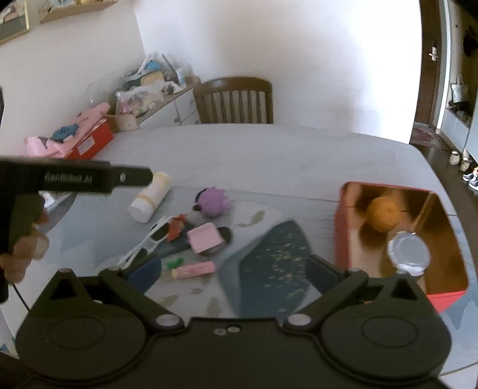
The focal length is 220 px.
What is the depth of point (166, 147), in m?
0.608
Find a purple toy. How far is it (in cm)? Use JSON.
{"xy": [213, 203], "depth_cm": 35.0}
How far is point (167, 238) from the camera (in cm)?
35.1
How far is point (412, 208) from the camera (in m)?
0.288
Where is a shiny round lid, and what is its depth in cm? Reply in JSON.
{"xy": [409, 253], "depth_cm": 22.7}
